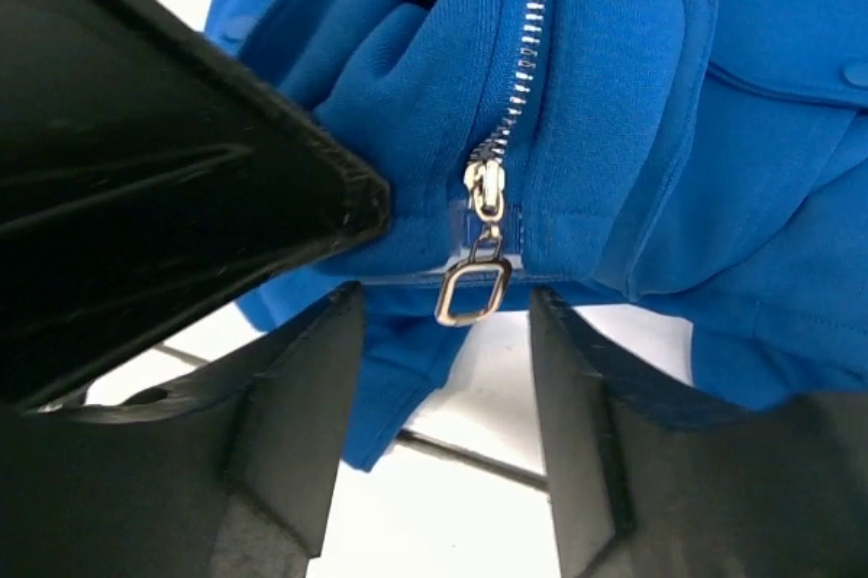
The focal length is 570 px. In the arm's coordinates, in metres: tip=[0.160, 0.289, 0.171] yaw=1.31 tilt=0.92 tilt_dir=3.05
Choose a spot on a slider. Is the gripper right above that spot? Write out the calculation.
Slider: pixel (486, 191)
Going straight down, the gripper lands at: (444, 299)
Error right in the image ≈ 0.015 m
Error up in the image ≈ 0.026 m
Image right, in the arm's axes = (cos(yaw), sin(yaw)) = (cos(1.31), sin(1.31)) = (0.258, 0.966)
Image up, in the arm's axes = (-sin(yaw), cos(yaw)) = (-0.966, 0.258)
Move = error right × image right + error up × image up = 0.015 × (0.258, 0.966) + 0.026 × (-0.966, 0.258) = (-0.021, 0.021) m
New position = tip + move = (0.160, 0.289) + (-0.021, 0.021) = (0.139, 0.310) m
Length of the move = √((-0.021)² + 0.021²) = 0.030 m
Lined up (within 0.02 m)? 0.030 ≥ 0.02, so no
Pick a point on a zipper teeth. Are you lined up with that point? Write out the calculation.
Zipper teeth: pixel (531, 12)
Going straight down, the gripper lands at: (444, 299)
Error right in the image ≈ 0.025 m
Error up in the image ≈ 0.064 m
Image right, in the arm's axes = (cos(yaw), sin(yaw)) = (cos(1.31), sin(1.31)) = (0.258, 0.966)
Image up, in the arm's axes = (-sin(yaw), cos(yaw)) = (-0.966, 0.258)
Move = error right × image right + error up × image up = 0.025 × (0.258, 0.966) + 0.064 × (-0.966, 0.258) = (-0.055, 0.041) m
New position = tip + move = (0.160, 0.289) + (-0.055, 0.041) = (0.105, 0.330) m
Length of the move = √((-0.055)² + 0.041²) = 0.069 m
Lined up (within 0.02 m)? 0.069 ≥ 0.02, so no
